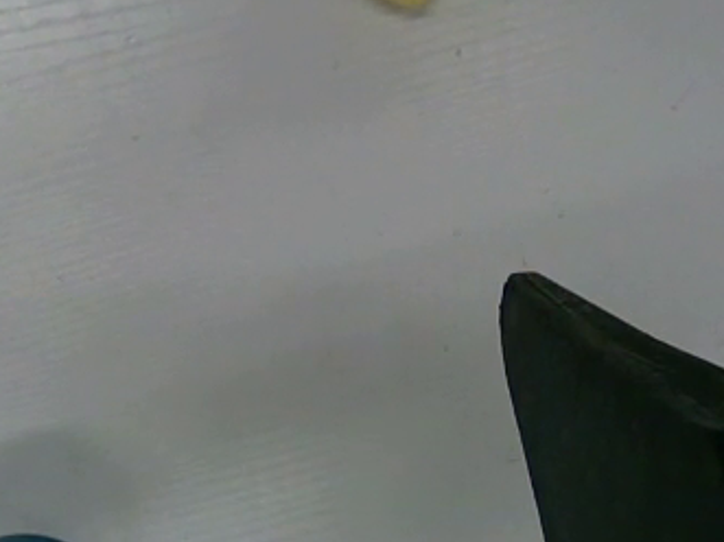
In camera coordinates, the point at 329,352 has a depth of 290mm.
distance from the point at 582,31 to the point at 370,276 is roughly 109mm
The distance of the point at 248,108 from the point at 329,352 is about 86mm.
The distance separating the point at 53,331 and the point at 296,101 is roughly 108mm.
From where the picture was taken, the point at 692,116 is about 301mm away.
